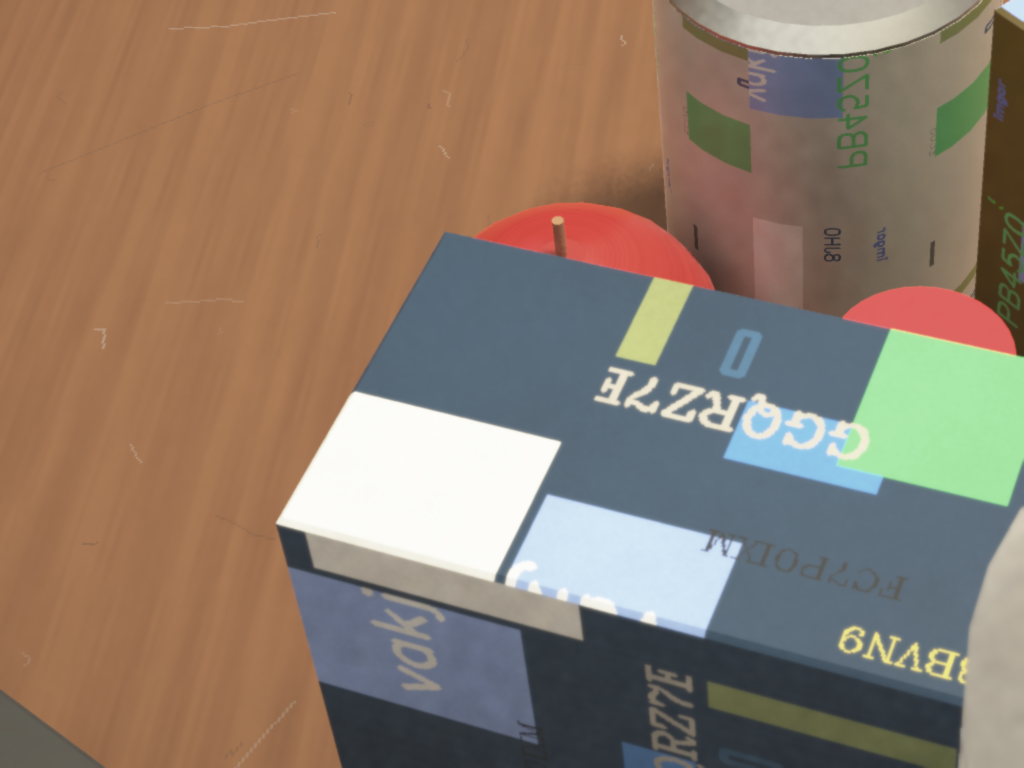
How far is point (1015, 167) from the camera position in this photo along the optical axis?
0.408 metres

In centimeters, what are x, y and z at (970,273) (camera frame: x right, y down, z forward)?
(10.4, -2.5, 54.4)

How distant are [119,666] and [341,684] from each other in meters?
0.178

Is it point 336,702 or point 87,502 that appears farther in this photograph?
point 87,502

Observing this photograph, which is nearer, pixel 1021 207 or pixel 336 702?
pixel 336 702

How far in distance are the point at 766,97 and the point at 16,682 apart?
20.5 centimetres

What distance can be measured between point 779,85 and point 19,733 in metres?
0.196

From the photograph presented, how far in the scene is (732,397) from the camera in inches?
13.22

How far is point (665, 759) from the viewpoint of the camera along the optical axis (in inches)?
13.21

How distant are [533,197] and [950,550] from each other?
12.10 inches

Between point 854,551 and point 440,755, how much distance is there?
0.079 m

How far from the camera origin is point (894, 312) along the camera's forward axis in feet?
1.293

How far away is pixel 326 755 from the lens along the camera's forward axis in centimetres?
50.2

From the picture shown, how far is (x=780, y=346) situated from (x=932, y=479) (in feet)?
0.105

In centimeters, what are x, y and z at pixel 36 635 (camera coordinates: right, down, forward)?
(-10.6, 5.6, 53.0)

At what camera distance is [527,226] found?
51.3 centimetres

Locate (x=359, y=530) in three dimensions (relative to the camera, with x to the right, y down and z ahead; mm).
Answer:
(-21, 20, 326)

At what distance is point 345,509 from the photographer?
329mm

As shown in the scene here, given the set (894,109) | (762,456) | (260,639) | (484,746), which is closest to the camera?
(762,456)

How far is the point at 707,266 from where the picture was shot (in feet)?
1.763

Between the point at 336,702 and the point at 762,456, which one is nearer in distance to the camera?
the point at 762,456

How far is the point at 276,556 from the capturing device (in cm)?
53.9

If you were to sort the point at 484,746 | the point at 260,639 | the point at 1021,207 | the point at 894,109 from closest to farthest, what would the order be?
the point at 484,746
the point at 1021,207
the point at 894,109
the point at 260,639
